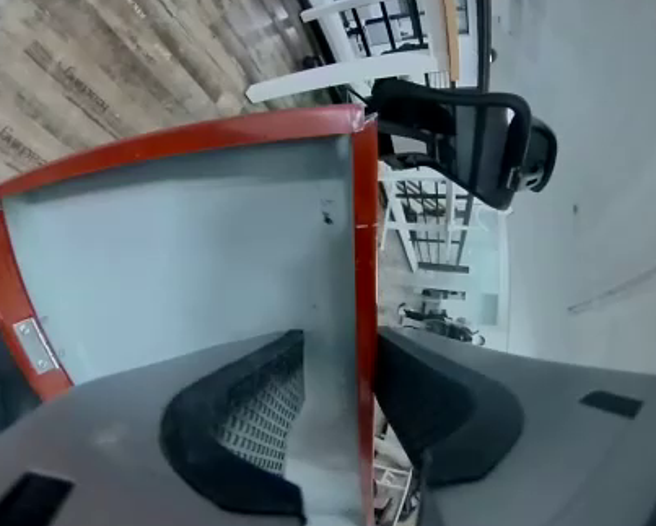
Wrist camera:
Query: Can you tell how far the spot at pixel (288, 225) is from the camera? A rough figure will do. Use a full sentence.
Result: From where the picture was taken, the spot at pixel (288, 225) is about 3 inches away.
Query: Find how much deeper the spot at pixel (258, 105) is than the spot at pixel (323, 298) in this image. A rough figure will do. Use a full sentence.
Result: From the camera, the spot at pixel (258, 105) is more distant than the spot at pixel (323, 298) by 29 inches.
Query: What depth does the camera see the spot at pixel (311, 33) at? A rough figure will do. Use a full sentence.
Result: Measured from the camera, the spot at pixel (311, 33) is 40 inches away.
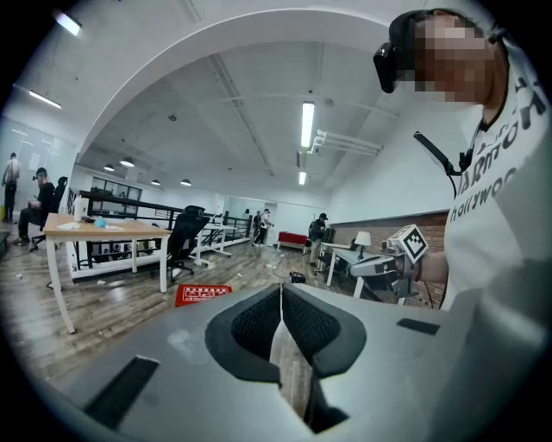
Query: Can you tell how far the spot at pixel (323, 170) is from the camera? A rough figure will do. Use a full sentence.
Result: From where the picture was taken, the spot at pixel (323, 170) is about 177 inches away.
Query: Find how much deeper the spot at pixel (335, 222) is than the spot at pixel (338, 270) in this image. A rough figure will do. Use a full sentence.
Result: From the camera, the spot at pixel (335, 222) is more distant than the spot at pixel (338, 270) by 64 inches.
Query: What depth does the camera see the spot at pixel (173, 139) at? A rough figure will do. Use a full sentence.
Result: Measured from the camera, the spot at pixel (173, 139) is 139 inches away.
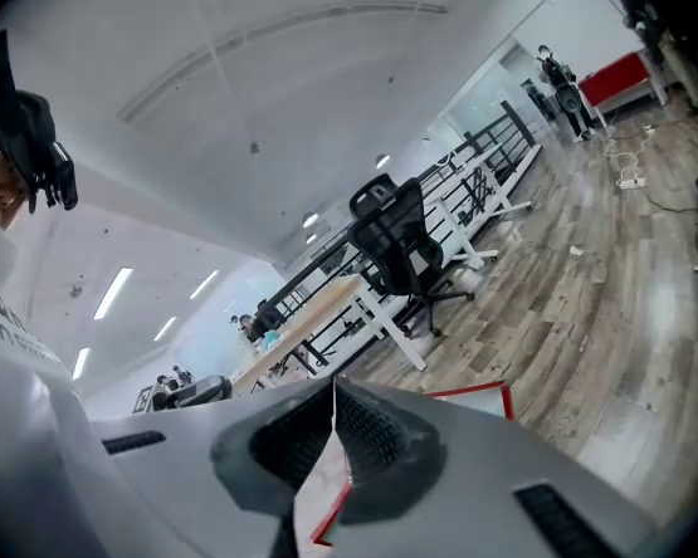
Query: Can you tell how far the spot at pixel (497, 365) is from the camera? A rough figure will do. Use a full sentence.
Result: From where the picture was taken, the spot at pixel (497, 365) is about 31 inches away.
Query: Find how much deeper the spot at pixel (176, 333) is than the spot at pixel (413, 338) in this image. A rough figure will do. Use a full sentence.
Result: From the camera, the spot at pixel (176, 333) is more distant than the spot at pixel (413, 338) by 127 inches.
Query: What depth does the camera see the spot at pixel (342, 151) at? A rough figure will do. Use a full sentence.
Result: Measured from the camera, the spot at pixel (342, 151) is 194 inches away.
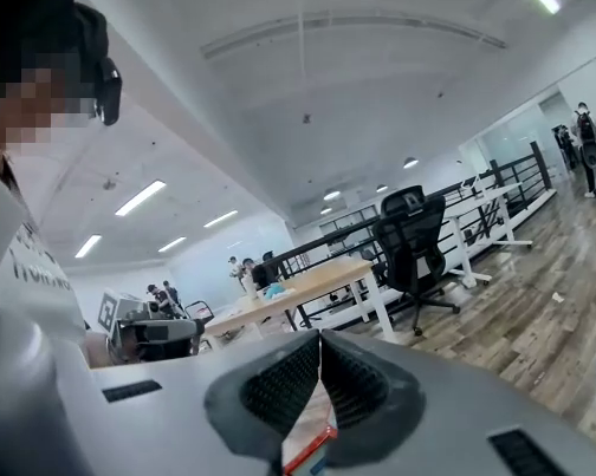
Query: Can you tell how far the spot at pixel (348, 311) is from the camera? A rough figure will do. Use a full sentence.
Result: From where the picture was taken, the spot at pixel (348, 311) is about 77 inches away.
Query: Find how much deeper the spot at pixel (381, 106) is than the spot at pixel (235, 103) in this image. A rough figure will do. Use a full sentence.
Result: From the camera, the spot at pixel (381, 106) is more distant than the spot at pixel (235, 103) by 34 inches.
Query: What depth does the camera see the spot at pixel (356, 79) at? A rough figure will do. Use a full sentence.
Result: Measured from the camera, the spot at pixel (356, 79) is 99 inches away.
